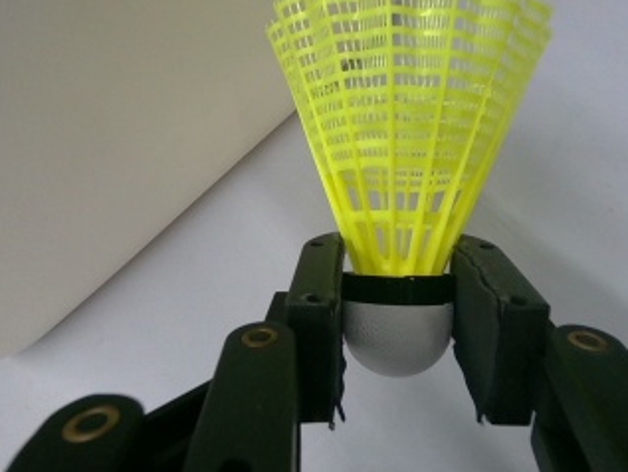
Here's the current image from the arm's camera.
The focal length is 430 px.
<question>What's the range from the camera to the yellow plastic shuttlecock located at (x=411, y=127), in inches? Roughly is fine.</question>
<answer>3 in</answer>
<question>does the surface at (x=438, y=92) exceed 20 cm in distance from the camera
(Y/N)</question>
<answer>N</answer>
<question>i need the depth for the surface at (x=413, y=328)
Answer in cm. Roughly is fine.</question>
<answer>9 cm</answer>
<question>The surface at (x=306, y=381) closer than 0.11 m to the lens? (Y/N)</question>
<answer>Y</answer>
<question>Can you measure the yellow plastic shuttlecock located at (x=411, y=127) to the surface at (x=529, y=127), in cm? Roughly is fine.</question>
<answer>9 cm</answer>
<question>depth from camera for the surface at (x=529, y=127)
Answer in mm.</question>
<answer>152 mm</answer>
